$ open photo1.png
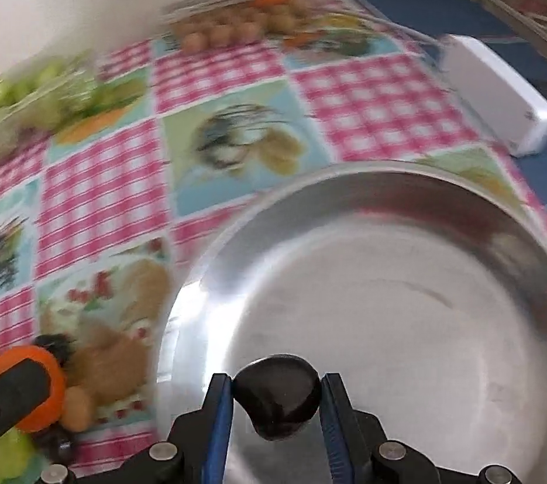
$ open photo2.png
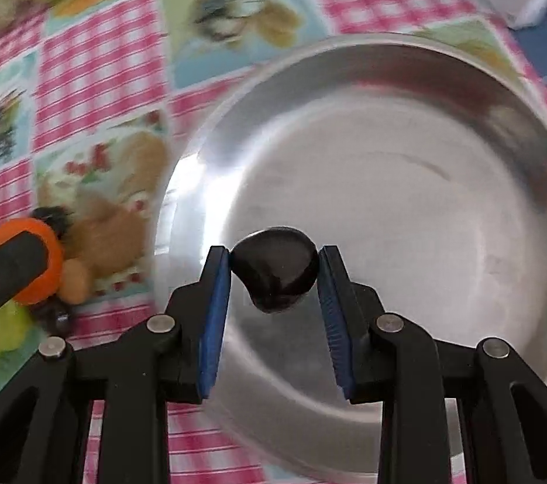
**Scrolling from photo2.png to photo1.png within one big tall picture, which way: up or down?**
up

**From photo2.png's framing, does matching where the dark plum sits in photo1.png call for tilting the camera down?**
no

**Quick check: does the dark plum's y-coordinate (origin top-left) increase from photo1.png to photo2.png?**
no

